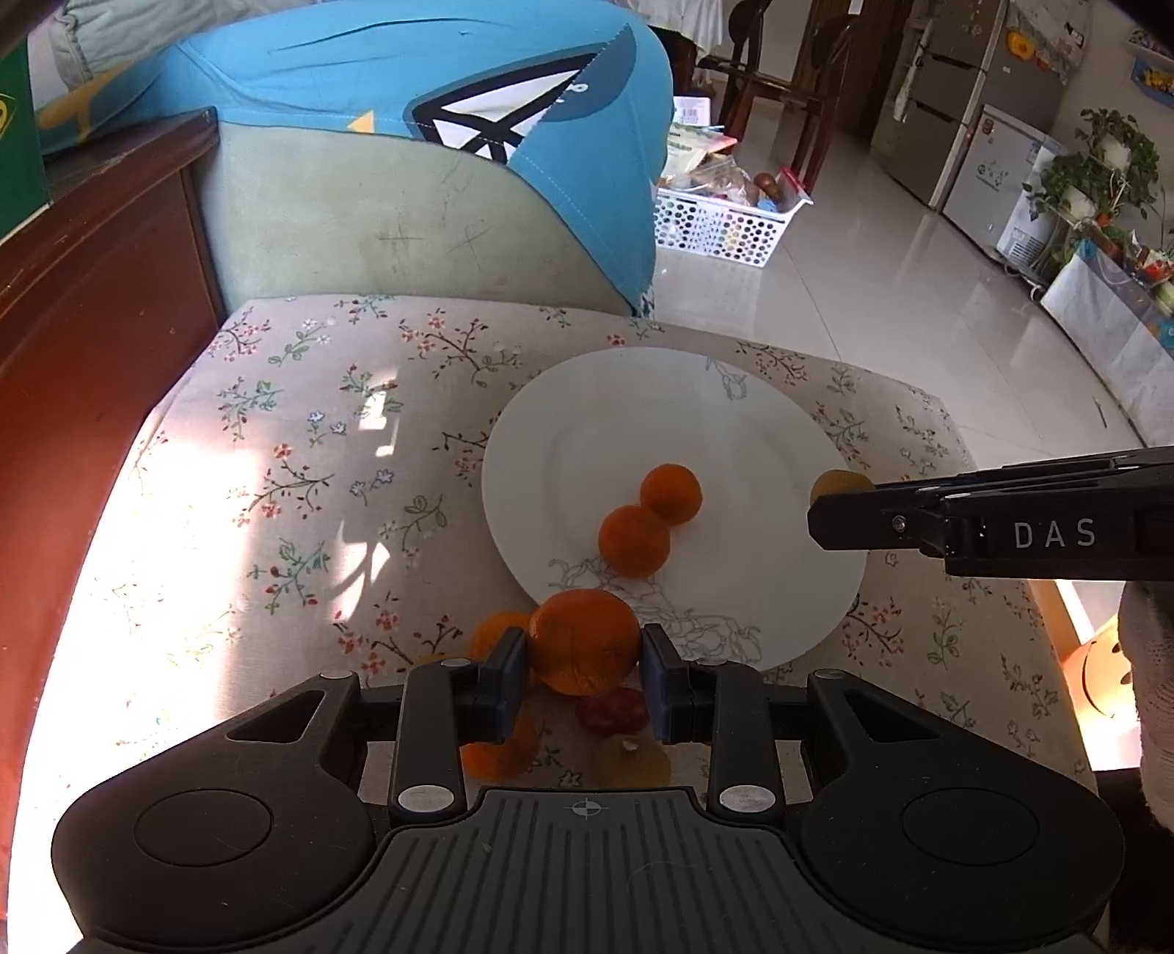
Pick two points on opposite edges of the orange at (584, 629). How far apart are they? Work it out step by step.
Actual span ≈ 2.9 cm
Endpoints: (584, 589), (584, 695)
Span in the image = 695 - 589 = 106 px
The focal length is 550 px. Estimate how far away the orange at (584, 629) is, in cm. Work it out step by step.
Distance = focal length * actual span / span in the image = 550 * 2.9 / 106 = 15.0 cm
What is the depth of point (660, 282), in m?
1.095
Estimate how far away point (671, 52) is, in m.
1.691
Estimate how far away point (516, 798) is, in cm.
6.1
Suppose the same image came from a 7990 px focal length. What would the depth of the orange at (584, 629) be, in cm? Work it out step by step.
Distance = focal length * actual span / span in the image = 7990 * 2.9 / 106 = 218.6 cm
